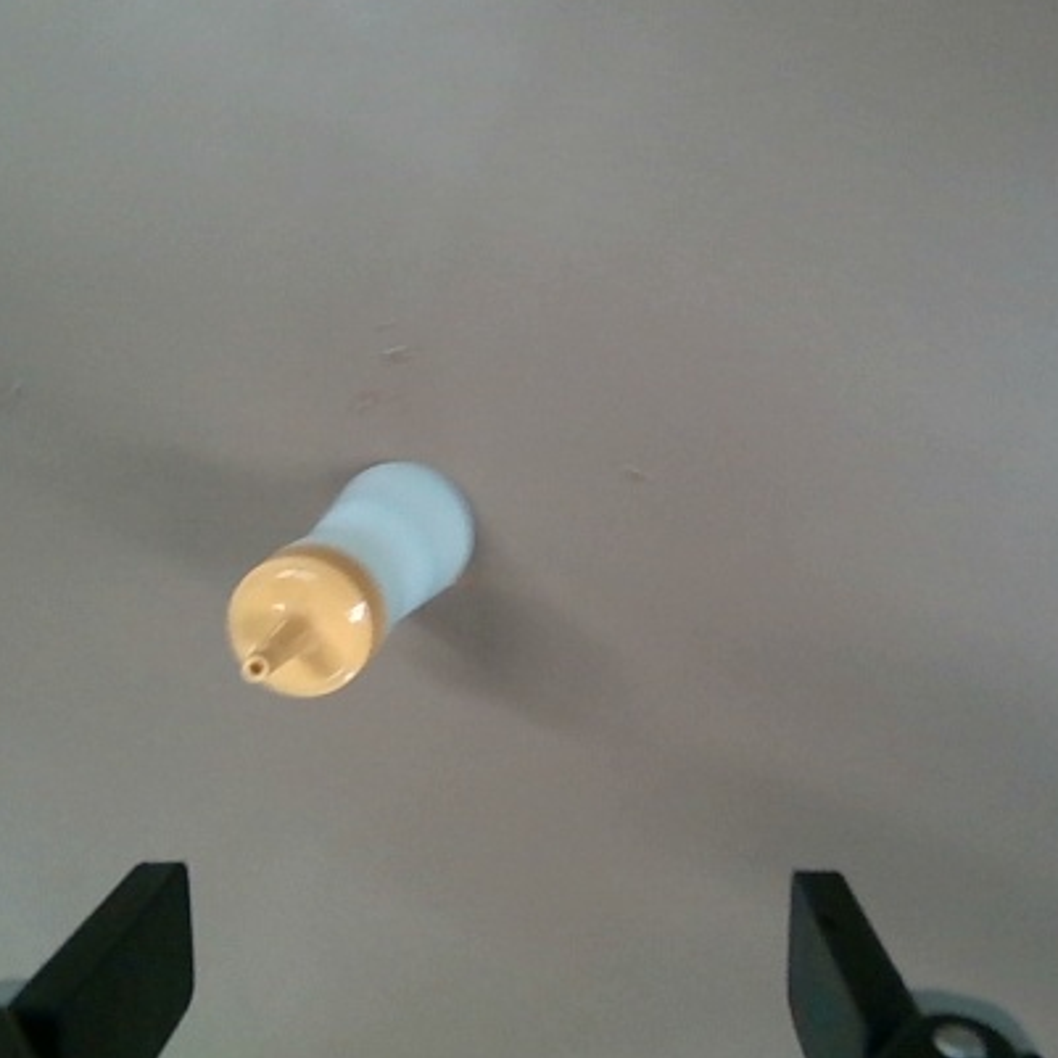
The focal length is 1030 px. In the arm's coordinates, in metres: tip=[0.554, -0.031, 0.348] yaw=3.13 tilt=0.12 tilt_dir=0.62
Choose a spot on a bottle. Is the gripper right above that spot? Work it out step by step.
Bottle: at (310, 618)
Going straight down, the gripper lands at: (602, 509)
Offset right in the picture ≈ -0.096 m
Offset up in the picture ≈ -0.011 m
Picture right, in the arm's axes = (cos(yaw), sin(yaw)) = (cos(3.13), sin(3.13)) = (-1.000, 0.012)
Picture up, in the arm's axes = (-sin(yaw), cos(yaw)) = (-0.012, -1.000)
Move = offset right · picture right + offset up · picture up = -0.096 · (-1.000, 0.012) + (-0.011) · (-0.012, -1.000) = (0.096, 0.010) m
New position = tip + move = (0.554, -0.031) + (0.096, 0.010) = (0.650, -0.021) m
Length of the move = √(0.096² + 0.010²) = 0.097 m
Lined up (within 0.02 m)? 0.097 ≥ 0.02, so no
